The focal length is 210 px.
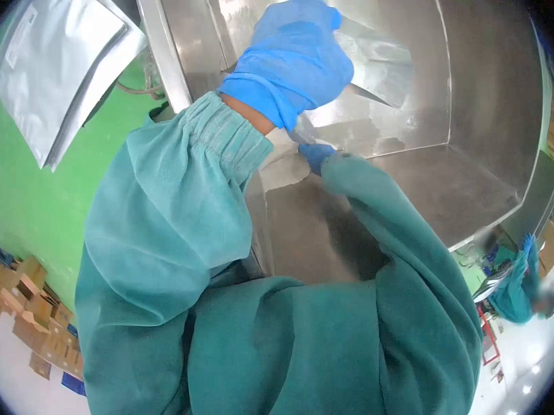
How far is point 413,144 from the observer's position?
615mm

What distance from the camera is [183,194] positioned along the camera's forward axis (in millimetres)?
107

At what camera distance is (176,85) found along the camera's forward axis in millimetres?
129

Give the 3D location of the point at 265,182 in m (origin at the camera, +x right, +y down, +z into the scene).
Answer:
(-0.031, -0.070, 0.589)

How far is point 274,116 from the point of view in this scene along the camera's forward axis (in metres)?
0.108

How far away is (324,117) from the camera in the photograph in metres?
0.556

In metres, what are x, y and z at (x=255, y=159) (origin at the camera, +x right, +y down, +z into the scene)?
(-0.012, -0.028, 0.121)

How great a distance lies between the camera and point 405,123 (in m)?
0.566

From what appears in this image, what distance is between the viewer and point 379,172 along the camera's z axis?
0.332m

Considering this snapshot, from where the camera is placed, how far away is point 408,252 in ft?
0.746

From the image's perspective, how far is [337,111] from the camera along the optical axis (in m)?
0.552

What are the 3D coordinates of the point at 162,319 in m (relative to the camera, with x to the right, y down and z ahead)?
(-0.104, 0.102, 0.153)
